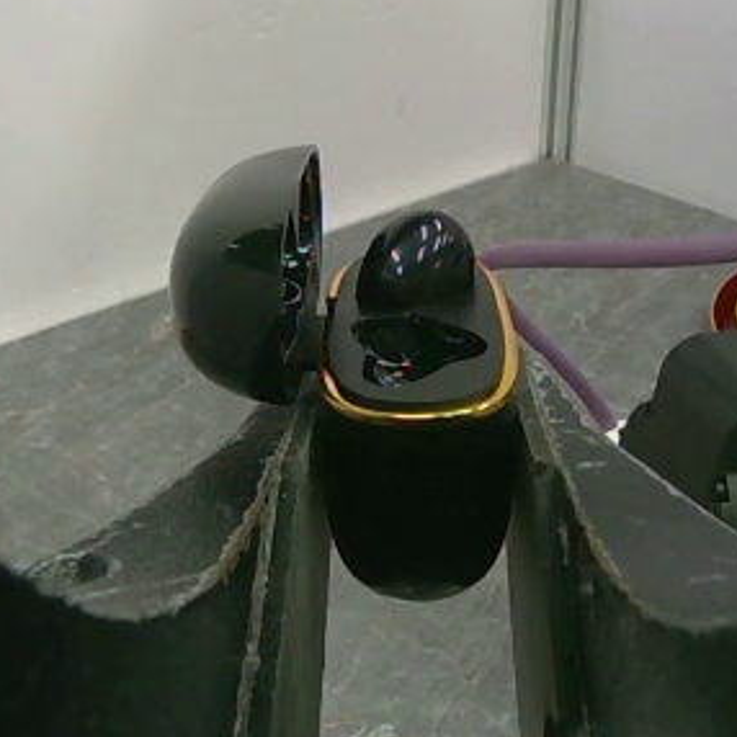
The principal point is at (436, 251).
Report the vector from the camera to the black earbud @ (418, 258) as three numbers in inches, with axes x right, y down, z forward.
(-0.1, 0.0, 5.1)

